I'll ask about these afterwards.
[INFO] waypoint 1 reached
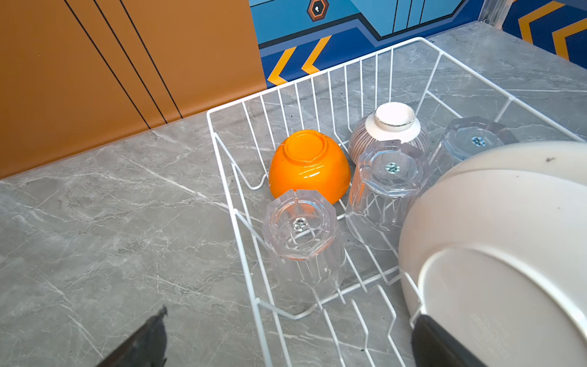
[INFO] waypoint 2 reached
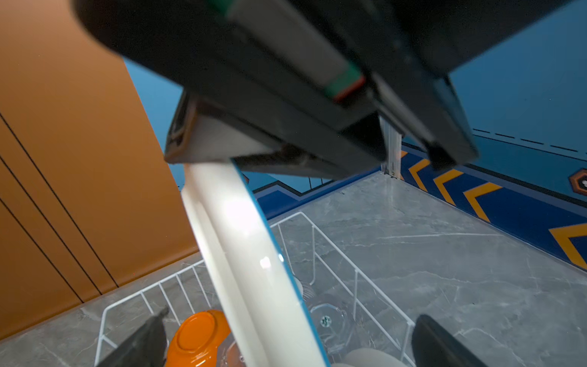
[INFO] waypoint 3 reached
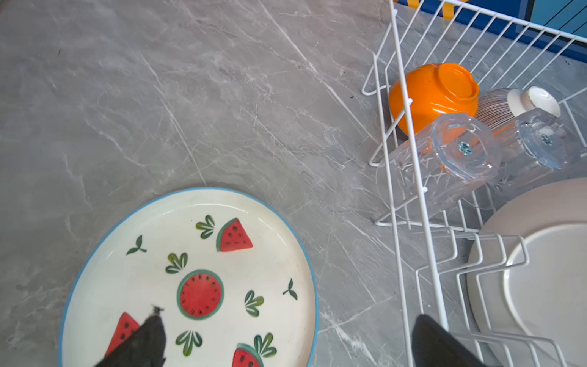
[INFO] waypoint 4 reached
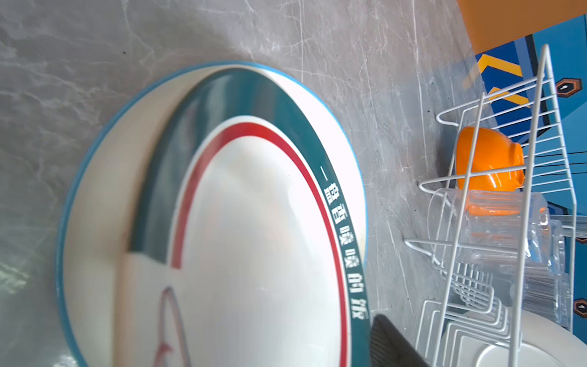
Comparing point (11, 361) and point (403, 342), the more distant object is point (11, 361).
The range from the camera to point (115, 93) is 5.2 inches.
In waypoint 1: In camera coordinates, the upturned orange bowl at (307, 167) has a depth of 12.4 inches.
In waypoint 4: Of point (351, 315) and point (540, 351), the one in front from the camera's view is point (351, 315).
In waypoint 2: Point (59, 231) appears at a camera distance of 19.8 inches.
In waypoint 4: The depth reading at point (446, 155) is 15.7 inches.
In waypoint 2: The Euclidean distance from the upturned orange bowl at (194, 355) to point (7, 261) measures 18.0 inches.
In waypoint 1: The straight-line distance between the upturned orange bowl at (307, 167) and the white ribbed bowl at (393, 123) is 4.9 inches.
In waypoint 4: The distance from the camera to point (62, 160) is 4.7 inches.
